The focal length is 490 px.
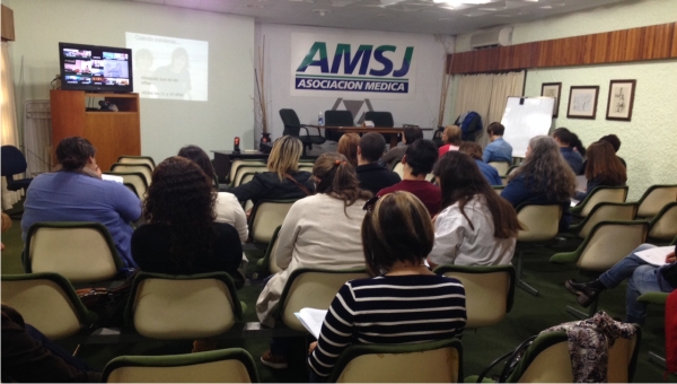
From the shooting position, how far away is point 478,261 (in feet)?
8.54

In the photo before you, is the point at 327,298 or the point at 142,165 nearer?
the point at 327,298

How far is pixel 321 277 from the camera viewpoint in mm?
2203

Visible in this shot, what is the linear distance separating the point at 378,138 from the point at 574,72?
5336 millimetres

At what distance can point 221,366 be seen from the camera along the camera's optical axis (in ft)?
4.34

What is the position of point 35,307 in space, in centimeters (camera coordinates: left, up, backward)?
(127, -48, -203)

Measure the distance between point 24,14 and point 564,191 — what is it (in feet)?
26.2

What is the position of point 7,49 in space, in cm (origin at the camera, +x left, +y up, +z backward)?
(456, 196, -670)

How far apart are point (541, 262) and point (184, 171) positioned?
3823 mm

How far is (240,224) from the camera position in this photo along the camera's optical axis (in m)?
2.93

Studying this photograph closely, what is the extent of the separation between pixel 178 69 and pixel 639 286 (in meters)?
8.06

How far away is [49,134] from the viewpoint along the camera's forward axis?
778 cm

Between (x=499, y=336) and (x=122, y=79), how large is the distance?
6.36 m

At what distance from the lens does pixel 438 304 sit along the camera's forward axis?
5.01 ft

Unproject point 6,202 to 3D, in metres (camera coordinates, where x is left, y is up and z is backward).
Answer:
(4.13, -0.13, -6.05)

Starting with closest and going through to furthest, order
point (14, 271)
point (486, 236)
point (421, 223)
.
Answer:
point (421, 223)
point (486, 236)
point (14, 271)

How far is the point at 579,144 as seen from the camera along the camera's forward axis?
6656 millimetres

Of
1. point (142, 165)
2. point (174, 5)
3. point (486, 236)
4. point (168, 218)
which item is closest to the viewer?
point (168, 218)

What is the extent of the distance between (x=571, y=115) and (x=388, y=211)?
7573 mm

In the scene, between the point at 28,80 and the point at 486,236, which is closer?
the point at 486,236

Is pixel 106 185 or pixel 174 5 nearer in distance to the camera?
pixel 106 185

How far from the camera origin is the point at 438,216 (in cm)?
268

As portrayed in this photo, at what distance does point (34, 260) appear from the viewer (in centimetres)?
260
